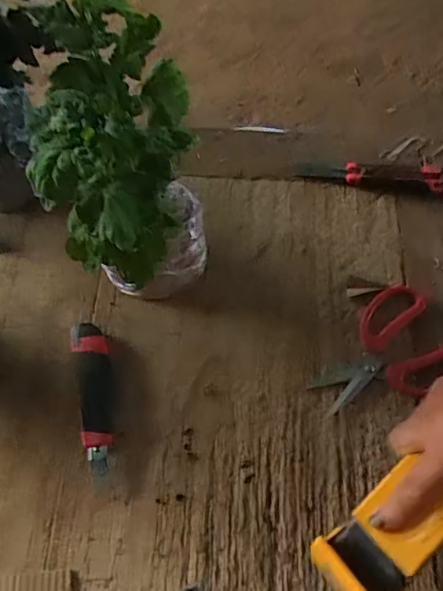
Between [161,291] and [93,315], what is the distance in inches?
3.28

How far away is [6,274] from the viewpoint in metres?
0.634

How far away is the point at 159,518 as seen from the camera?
0.530 metres

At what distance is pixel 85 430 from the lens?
0.553m

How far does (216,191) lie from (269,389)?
27.2 centimetres

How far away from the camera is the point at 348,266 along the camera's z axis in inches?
26.25

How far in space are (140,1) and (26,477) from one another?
2048mm

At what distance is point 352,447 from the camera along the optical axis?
0.567 m

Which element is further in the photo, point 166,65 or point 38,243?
point 38,243

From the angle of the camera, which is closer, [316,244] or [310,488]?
[310,488]

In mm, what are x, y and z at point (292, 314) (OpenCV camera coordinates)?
(84, 23, 636)

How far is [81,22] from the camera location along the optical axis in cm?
45.1

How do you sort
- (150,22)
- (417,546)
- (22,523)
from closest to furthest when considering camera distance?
(417,546) → (150,22) → (22,523)

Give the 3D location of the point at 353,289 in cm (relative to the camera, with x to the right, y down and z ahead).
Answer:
(15.6, -0.7, 63.8)

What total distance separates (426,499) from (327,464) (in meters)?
0.188

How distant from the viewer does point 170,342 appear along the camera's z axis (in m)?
0.608

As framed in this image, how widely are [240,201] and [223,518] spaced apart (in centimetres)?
38.4

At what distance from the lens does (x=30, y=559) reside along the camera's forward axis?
0.509 meters

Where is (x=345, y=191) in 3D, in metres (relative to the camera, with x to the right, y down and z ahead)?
(0.164, -0.138, 0.714)

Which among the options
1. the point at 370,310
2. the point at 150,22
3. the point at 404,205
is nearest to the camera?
the point at 150,22

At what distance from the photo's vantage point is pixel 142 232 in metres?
0.425

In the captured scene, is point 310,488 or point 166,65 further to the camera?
point 310,488

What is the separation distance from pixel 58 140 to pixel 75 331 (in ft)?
0.841
